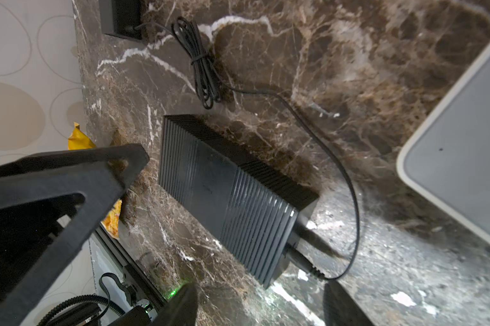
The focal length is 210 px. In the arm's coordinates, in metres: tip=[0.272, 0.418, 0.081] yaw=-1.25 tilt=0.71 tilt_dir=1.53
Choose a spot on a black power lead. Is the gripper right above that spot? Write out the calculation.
Black power lead: at (183, 29)
Spot straight below the gripper: (319, 232)
Gap right in the image ≈ -0.116 m
Gap up in the image ≈ 0.134 m
Image right, in the arm's axes = (cos(yaw), sin(yaw)) = (cos(-1.25), sin(-1.25)) = (0.315, -0.949)
Image up, in the arm's axes = (-sin(yaw), cos(yaw)) = (0.949, 0.315)
Move = gap right × image right + gap up × image up = -0.116 × (0.315, -0.949) + 0.134 × (0.949, 0.315) = (0.091, 0.152) m
Goal = tip + move = (0.272, 0.418) + (0.091, 0.152) = (0.363, 0.570) m
Distance to move = √(0.091² + 0.152²) = 0.177 m
Lined up (within 0.02 m)? 0.177 ≥ 0.02, so no
